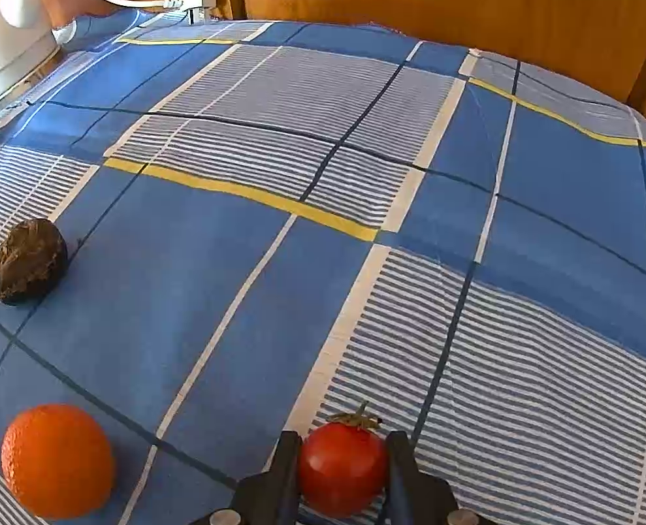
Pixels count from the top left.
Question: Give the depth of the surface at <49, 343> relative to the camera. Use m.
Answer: Its depth is about 0.141 meters.

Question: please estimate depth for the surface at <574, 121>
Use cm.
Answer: 22.4 centimeters from the camera.

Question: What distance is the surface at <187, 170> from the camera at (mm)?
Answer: I'd say 197 millimeters.

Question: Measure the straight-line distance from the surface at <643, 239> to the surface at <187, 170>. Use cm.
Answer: That's roughly 24.0 centimeters.

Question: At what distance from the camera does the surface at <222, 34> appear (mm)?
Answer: I'd say 310 millimeters.

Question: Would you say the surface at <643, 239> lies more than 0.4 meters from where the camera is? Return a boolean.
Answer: false

